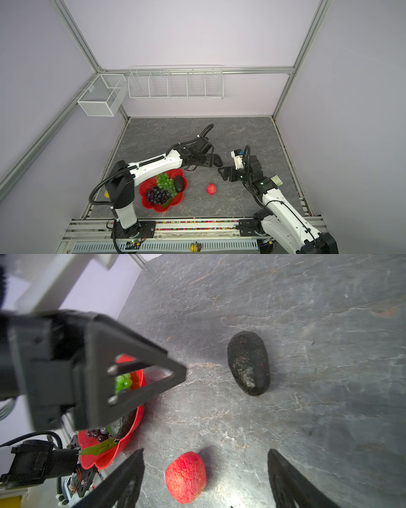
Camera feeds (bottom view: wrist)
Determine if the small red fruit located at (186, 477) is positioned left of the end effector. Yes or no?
yes
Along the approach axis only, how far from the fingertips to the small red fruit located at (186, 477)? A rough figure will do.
about 5 cm
